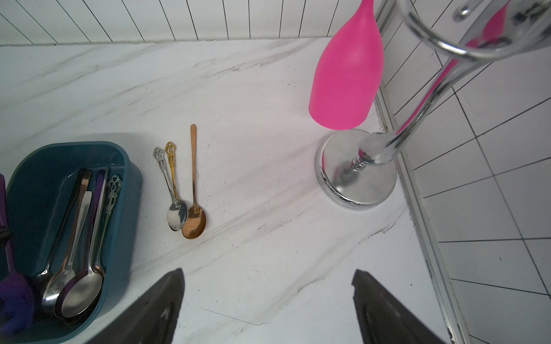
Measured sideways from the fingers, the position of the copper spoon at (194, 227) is 11.8 cm left.
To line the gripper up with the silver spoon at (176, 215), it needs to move 15.0 cm left.
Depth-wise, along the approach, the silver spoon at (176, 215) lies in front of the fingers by 18.7 cm.
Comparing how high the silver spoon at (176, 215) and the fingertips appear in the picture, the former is higher.
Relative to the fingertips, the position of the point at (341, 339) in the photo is lower.
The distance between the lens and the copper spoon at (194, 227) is 30.3 cm.
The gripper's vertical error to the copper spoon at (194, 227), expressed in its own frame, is 12.0 cm down.
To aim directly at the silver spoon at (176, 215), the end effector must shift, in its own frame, down.
